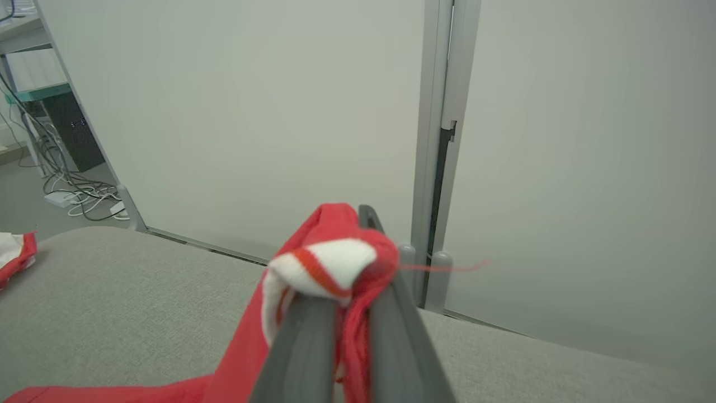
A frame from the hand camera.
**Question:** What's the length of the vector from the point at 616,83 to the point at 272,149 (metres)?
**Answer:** 0.56 m

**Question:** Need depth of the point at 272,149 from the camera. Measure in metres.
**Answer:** 0.57 m

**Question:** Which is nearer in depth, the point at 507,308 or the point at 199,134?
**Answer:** The point at 507,308

